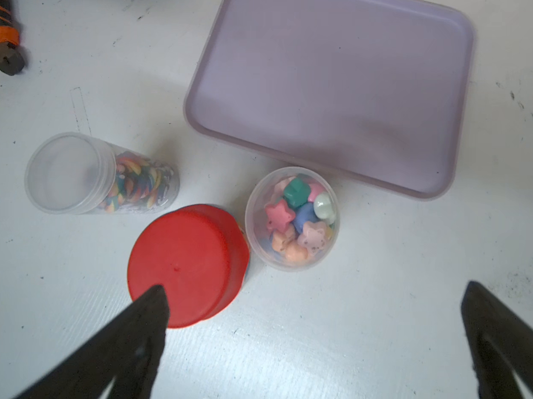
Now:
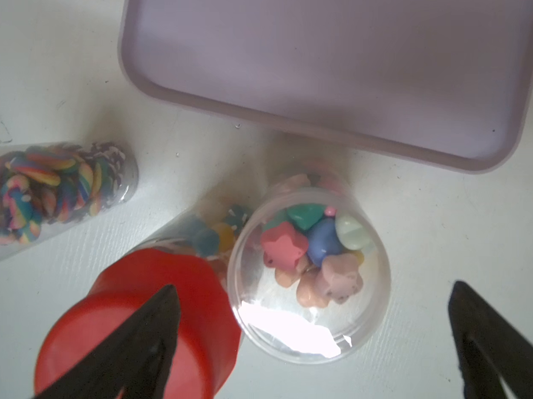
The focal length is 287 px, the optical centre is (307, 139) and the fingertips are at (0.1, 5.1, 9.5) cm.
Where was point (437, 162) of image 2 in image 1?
[395, 190]
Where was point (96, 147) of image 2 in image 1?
[156, 164]
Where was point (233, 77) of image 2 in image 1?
[255, 124]
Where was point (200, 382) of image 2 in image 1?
[224, 267]
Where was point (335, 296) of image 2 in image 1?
[309, 245]
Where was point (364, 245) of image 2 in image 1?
[330, 216]
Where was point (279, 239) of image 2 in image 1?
[276, 207]
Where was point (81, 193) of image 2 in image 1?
[148, 186]
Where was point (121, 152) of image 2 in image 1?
[171, 170]
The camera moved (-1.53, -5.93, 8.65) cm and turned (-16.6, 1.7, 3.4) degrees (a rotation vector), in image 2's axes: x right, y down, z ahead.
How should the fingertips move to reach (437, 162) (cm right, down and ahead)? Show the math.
In image 1: (395, 190)
Lens distortion: small
With the camera's turn undone = (395, 190) rotated by (16.6, -1.7, -3.4) degrees = (386, 101)
Shift in y = 101 - 162 = -61 px
Pixels from centre = 101 - 139 = -38 px
Depth = (focal length * move down - pixels from centre * move ahead) / shift = (287 * (-5.93) - (-38) * 8.65) / (-61) = (-1701.91 - (-328.7)) / (-61) = -1373.21 / (-61) = 22.5 cm
Right of the camera = (x - centre x) * depth / focal length = (437 - 307) * 22.5 / 287 = 10.2 cm
Down from the camera = (y - centre y) * depth / focal length = (162 - 139) * 22.5 / 287 = 1.8 cm
From the fingertips = (right, down, depth) - fingertips = (10.2, 1.8, 22.5) - (0.1, 5.1, 9.5) = (10.1, -3.3, 13.0) cm
Between the fingers? no
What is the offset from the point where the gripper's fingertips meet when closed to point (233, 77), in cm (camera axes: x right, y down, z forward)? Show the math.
In image 1: (255, 124)
Lens distortion: small
With the camera's turn undone = (255, 124) rotated by (16.6, -1.7, -3.4) degrees = (239, 40)
Shift in y = 40 - 77 = -37 px
Pixels from centre = 40 - 139 = -99 px
Depth = (focal length * move down - pixels from centre * move ahead) / shift = (287 * (-5.93) - (-99) * 8.65) / (-37) = (-1701.91 - (-856.35)) / (-37) = -845.56 / (-37) = 22.9 cm
Right of the camera ~ -5.9 cm
Down from the camera ~ -4.6 cm
From the fingertips = (right, down, depth) - fingertips = (-5.9, -4.6, 22.9) - (0.1, 5.1, 9.5) = (-6.0, -9.7, 13.4) cm
Between the fingers? no
